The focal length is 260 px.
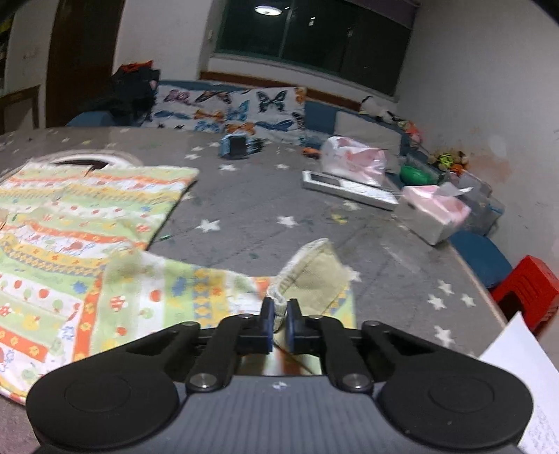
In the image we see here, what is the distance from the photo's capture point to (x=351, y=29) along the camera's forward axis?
209.0 centimetres

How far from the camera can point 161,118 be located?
160.4cm

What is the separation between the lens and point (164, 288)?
171 millimetres

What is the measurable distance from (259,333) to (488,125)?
7.050 feet

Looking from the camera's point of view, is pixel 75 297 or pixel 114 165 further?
pixel 114 165

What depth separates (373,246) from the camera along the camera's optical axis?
29.6 cm

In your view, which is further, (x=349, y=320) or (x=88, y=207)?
(x=88, y=207)

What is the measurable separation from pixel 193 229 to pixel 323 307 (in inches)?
5.79

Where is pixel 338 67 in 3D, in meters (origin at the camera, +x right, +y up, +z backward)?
(0.653, 1.938, -2.365)

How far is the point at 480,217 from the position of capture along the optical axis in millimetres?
1244

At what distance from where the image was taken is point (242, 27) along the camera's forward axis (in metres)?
2.022

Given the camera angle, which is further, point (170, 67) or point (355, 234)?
point (170, 67)

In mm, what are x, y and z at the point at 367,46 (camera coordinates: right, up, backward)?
(1001, 2220, -2210)

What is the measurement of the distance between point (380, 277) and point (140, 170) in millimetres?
337

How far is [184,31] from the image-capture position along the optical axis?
147.7 centimetres

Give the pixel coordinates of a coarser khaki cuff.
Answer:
(314, 275)

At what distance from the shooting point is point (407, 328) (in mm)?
199

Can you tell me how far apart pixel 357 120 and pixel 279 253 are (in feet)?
6.565
